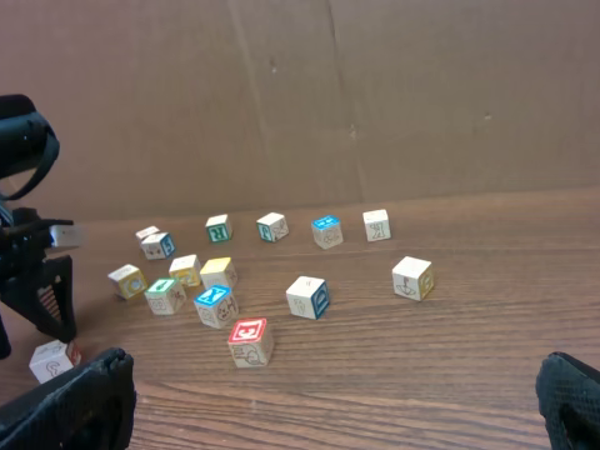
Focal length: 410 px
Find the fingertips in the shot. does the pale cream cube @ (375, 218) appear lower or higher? higher
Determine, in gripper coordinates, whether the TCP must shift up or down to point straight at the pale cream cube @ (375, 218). down
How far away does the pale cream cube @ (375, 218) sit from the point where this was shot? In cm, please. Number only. 51.7
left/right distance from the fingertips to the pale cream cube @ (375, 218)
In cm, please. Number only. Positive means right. 3.6
